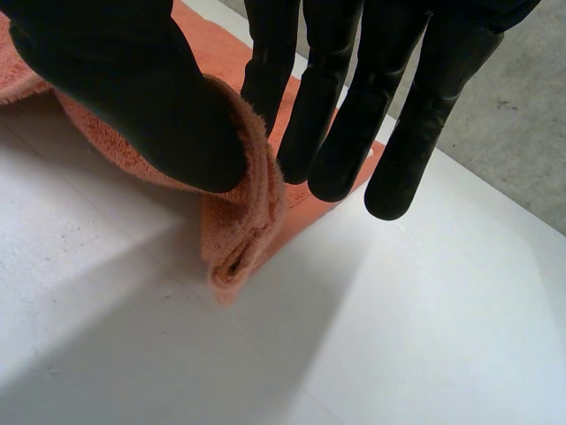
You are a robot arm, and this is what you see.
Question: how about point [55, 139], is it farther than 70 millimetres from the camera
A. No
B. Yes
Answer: B.

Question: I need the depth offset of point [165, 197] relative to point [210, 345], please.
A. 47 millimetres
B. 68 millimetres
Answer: A.

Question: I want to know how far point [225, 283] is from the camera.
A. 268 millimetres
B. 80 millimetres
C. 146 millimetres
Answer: C.

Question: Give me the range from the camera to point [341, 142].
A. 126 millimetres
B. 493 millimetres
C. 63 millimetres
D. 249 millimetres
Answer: A.

